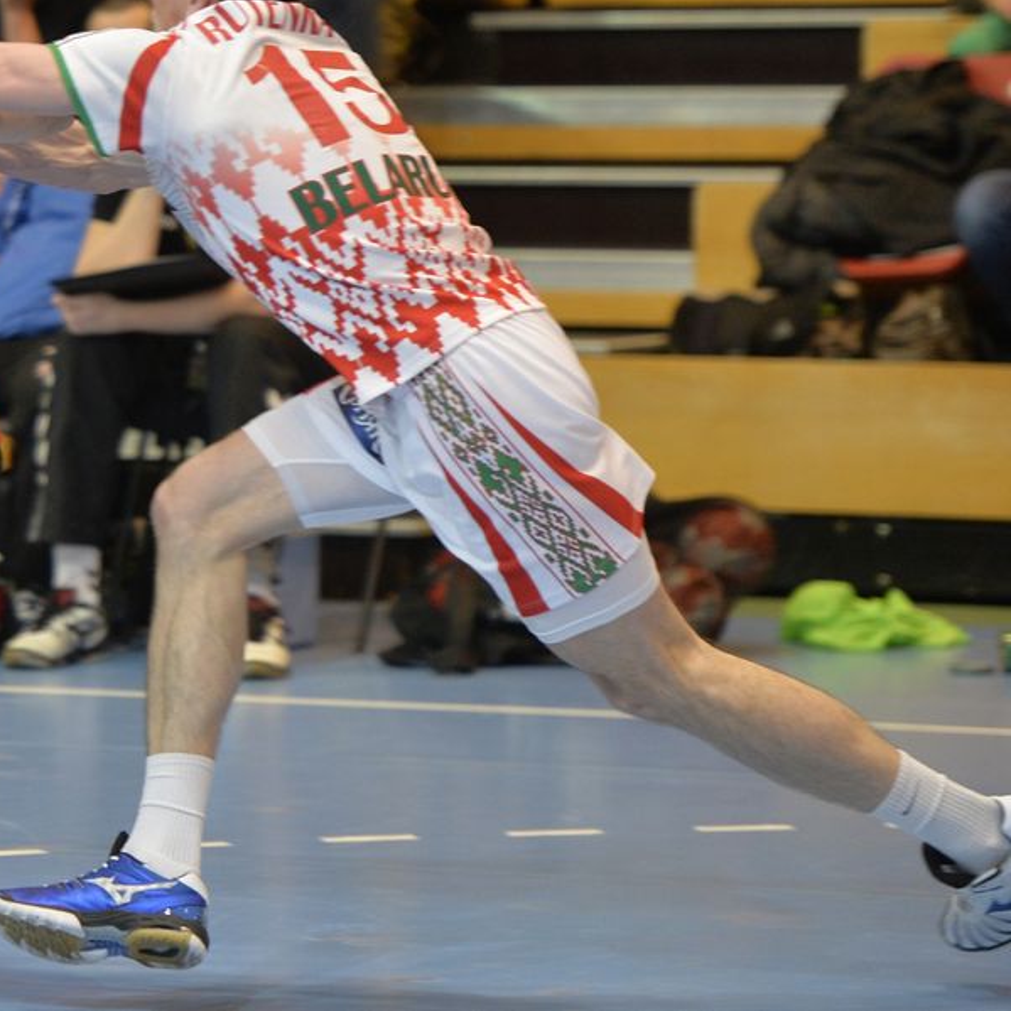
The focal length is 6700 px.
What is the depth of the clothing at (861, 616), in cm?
1325.0
